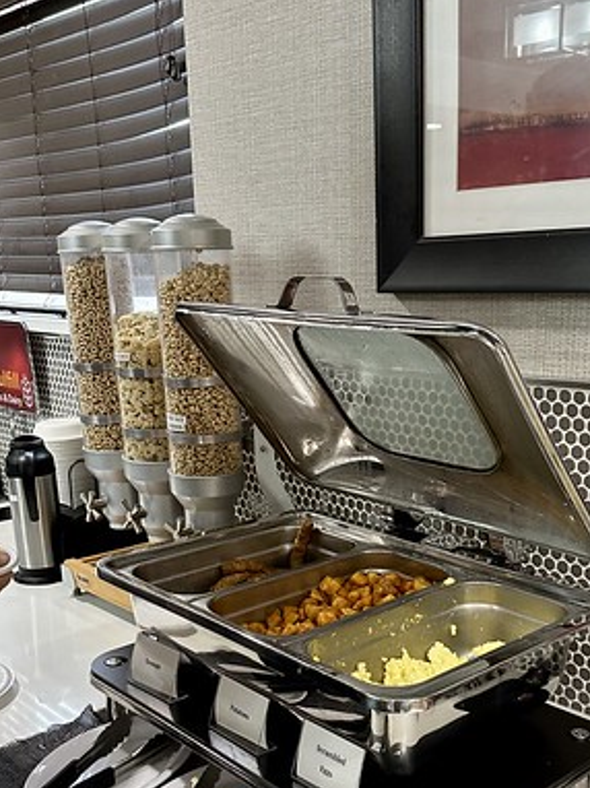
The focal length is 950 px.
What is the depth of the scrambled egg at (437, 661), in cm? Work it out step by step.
Opposite edges: (361, 681), (504, 643)
True size: about 16.4 cm
Size in the image = sqrt((504 - 361)^2 + (681 - 643)^2) = 148 px
Depth = focal length * true size / size in the image = 950 * 16.4 / 148 = 105.3 cm
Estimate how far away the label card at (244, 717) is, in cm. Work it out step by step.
Opposite edges: (221, 675), (266, 750)
True size: about 9.2 cm
Size in the image = sqrt((266 - 221)^2 + (750 - 675)^2) = 87 px
Depth = focal length * true size / size in the image = 950 * 9.2 / 87 = 100.5 cm
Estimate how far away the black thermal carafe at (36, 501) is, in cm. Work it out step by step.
Opposite edges: (26, 434), (42, 584)
True size: about 29.9 cm
Size in the image = sqrt((42 - 26)^2 + (584 - 434)^2) = 151 px
Depth = focal length * true size / size in the image = 950 * 29.9 / 151 = 188.1 cm
